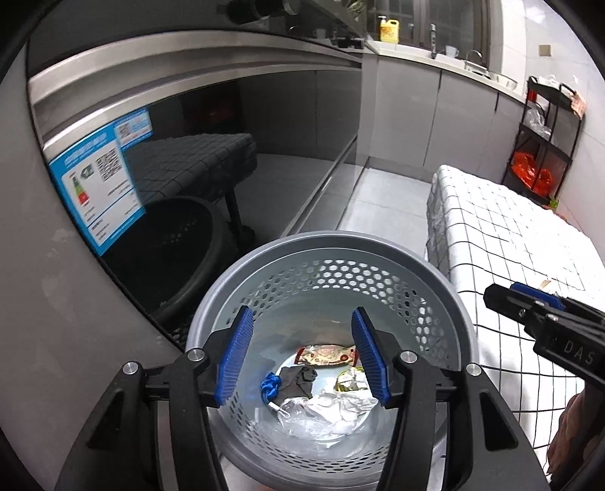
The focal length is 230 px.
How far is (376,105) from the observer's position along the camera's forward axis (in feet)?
3.553

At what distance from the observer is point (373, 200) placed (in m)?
1.119

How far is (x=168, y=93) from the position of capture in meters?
0.108

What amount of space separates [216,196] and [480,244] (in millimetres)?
364

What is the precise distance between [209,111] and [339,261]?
217 millimetres

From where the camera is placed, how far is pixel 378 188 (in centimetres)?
120.7

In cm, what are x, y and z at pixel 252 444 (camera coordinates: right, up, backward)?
(-4.1, -15.7, -13.9)

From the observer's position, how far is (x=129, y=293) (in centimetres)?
13.1

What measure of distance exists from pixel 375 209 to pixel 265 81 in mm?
952

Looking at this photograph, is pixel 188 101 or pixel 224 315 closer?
pixel 188 101

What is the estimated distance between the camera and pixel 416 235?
0.944m

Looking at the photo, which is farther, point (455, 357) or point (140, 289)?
point (455, 357)

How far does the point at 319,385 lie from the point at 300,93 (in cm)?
47.3

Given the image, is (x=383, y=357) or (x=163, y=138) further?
(x=163, y=138)

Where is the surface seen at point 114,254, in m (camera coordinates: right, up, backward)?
(-0.120, -0.001, -0.113)

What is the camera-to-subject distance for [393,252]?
24.8 centimetres

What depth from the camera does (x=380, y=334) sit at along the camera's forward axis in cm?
9.0

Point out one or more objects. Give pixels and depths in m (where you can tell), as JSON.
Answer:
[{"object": "red snack wrapper", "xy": [326, 355], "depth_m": 0.401}, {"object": "dark scrap", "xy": [298, 380], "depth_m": 0.344}, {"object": "grey perforated bin", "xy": [329, 286], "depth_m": 0.309}, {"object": "checked counter", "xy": [529, 234]}]
